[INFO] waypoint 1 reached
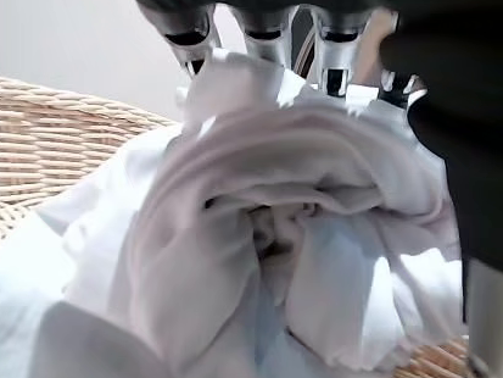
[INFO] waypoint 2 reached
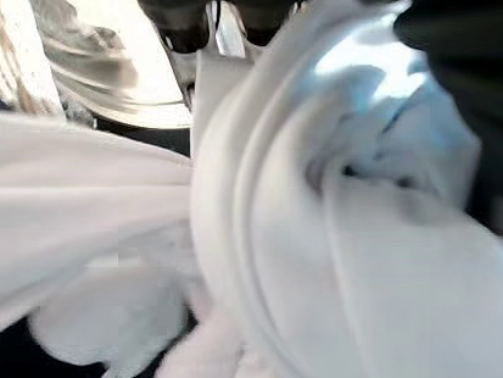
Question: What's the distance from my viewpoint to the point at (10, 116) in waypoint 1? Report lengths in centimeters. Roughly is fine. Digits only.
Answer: 27

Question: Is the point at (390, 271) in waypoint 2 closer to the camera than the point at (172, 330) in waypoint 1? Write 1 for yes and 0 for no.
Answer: 1

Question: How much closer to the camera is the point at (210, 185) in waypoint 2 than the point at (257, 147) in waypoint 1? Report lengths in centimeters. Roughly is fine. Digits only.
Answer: 4

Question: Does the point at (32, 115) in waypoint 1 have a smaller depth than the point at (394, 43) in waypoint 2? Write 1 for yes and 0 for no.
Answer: 0

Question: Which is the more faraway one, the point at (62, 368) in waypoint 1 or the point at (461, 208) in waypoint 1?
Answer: point at (62, 368) in waypoint 1

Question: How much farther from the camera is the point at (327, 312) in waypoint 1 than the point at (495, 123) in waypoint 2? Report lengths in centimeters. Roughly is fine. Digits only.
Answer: 6

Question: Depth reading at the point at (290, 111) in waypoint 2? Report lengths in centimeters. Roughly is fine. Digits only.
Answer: 9

